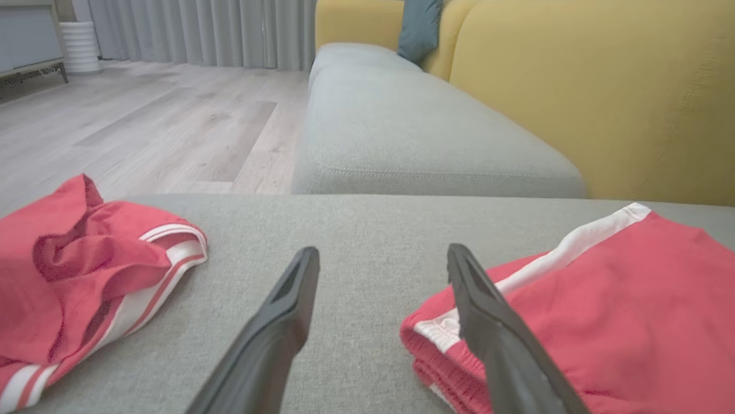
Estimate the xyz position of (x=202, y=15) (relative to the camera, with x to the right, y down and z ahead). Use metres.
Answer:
(-1.550, -1.807, 3.205)

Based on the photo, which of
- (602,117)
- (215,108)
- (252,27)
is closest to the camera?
(602,117)

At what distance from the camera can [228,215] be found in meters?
0.333

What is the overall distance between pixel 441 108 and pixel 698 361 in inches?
29.30

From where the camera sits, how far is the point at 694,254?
247 mm

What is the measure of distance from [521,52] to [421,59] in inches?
38.07

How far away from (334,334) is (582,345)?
139mm

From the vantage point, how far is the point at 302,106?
224.9 centimetres

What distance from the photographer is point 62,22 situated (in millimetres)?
2395

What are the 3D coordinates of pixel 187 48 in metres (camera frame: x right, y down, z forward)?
(-1.764, -1.549, 3.330)

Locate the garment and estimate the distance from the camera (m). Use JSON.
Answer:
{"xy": [623, 314], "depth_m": 0.182}

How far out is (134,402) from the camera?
0.163m

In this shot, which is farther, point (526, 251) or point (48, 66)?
point (48, 66)

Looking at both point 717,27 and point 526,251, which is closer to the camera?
point 526,251

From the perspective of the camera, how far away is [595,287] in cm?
19.8

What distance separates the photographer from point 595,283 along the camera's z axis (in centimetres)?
20.1

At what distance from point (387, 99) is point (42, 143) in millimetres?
1525

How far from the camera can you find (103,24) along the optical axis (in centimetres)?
315.3
